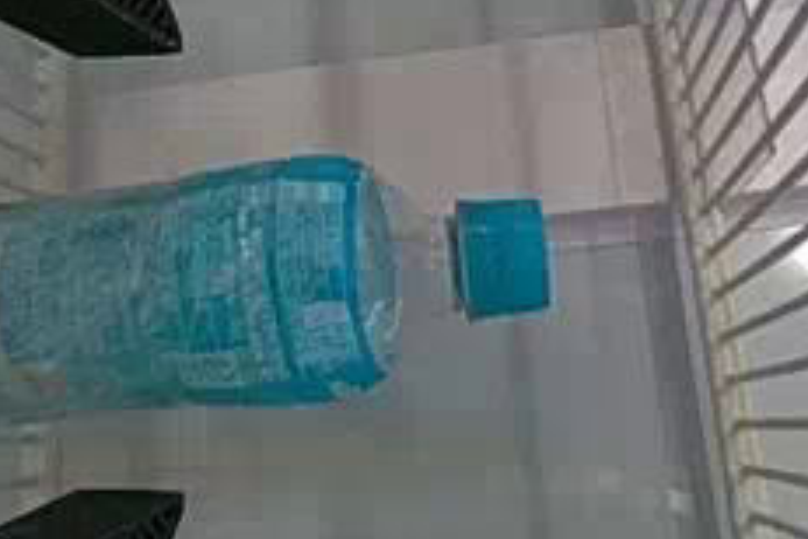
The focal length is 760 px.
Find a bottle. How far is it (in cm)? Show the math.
Pixel: (225, 288)
Endpoints: (172, 183), (190, 403)
Apparent size = √((190 − 172)² + (403 − 183)²) = 221 px
True size ≈ 5.5 cm
Distance = focal length × true size ÷ apparent size = 760 × 5.5 ÷ 221 = 18.9 cm
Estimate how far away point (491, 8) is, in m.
0.367
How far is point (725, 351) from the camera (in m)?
0.296
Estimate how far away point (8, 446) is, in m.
0.306
